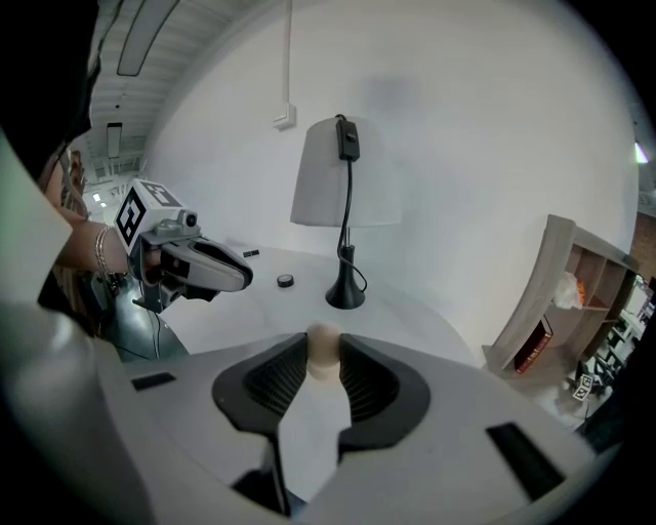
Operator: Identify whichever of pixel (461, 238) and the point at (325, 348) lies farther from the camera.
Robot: In this photo, of pixel (461, 238) and the point at (325, 348), the more distant one is pixel (461, 238).
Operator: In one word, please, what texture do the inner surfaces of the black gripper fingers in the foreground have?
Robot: Ridged
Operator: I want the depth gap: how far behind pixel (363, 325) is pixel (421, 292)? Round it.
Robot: The additional distance from the camera to pixel (421, 292), beyond pixel (363, 325), is 24 cm.
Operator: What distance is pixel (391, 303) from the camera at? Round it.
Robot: The distance from the camera to pixel (391, 303) is 36 cm.
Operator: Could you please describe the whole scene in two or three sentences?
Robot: A wide-angle view shows a gripper holding a small, pale, rounded object in front of a white table with a lamp on it. On the left, a person's hand holds another gripper device with a marker cube attached. A shelf unit with a few items stands on the right, against a white wall.
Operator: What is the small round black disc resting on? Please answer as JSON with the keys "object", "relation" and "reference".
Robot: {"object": "small round black disc", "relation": "on", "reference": "white table"}
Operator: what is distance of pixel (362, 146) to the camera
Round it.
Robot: The distance between the lens and pixel (362, 146) is 18 cm.
